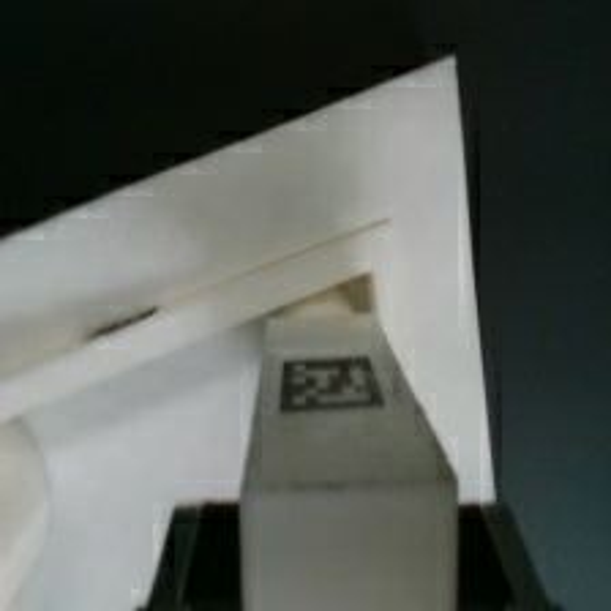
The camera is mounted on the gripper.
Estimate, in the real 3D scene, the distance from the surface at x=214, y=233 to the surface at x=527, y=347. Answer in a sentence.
The 3D distance between the surface at x=214, y=233 and the surface at x=527, y=347 comes to 10.7 centimetres.
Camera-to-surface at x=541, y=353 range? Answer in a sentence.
The distance between the lens and the surface at x=541, y=353 is 14.9 centimetres.
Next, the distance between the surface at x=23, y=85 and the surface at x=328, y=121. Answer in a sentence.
Going straight from the surface at x=23, y=85 to the surface at x=328, y=121 covers 10.8 centimetres.
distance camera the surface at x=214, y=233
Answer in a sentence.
The distance from the camera to the surface at x=214, y=233 is 12.2 centimetres.
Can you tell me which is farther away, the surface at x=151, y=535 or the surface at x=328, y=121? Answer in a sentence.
Of the surface at x=151, y=535 and the surface at x=328, y=121, the one sitting further away is the surface at x=151, y=535.
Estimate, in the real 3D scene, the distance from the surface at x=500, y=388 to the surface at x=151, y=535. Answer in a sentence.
Between the surface at x=500, y=388 and the surface at x=151, y=535, the distance is 12.6 centimetres.
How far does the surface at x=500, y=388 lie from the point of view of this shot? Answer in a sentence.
The depth of the surface at x=500, y=388 is 15.1 centimetres.
